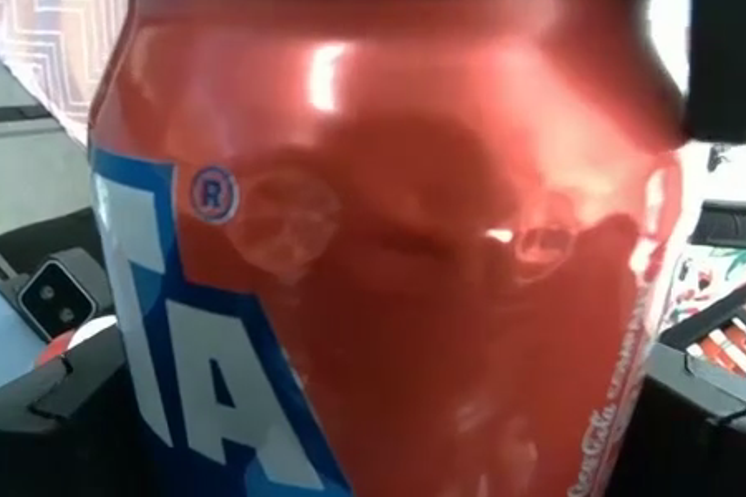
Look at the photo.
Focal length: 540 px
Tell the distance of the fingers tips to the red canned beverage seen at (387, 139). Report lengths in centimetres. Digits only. 6.4
